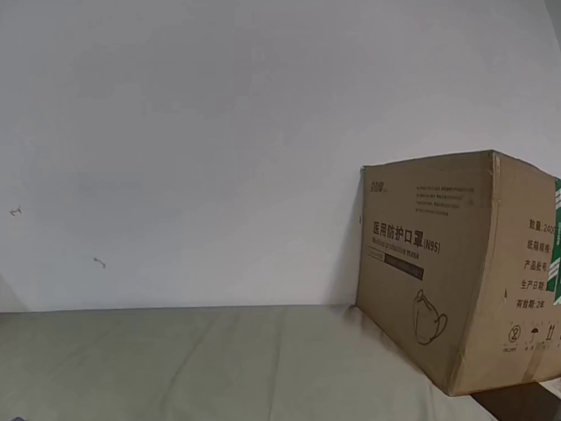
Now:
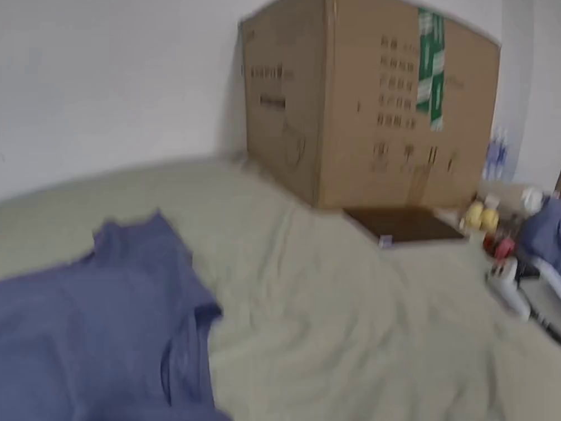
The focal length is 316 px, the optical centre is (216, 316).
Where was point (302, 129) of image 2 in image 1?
[444, 307]
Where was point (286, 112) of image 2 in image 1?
[423, 284]
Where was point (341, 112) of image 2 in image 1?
[490, 298]
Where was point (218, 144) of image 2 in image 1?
[329, 295]
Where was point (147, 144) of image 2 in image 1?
[260, 285]
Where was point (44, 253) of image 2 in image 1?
[168, 414]
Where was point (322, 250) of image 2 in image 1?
out of view
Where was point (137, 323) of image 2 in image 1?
out of view
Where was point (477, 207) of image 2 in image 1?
out of view
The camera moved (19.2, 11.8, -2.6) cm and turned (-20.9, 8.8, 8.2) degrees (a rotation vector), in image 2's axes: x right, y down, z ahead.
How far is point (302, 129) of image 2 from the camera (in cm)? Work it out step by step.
In image 1: (444, 307)
Lens distortion: too large to triangulate
Depth by eye: about 61.4 cm
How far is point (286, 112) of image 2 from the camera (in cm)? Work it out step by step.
In image 1: (423, 284)
Lens distortion: too large to triangulate
Depth by eye: about 66.5 cm
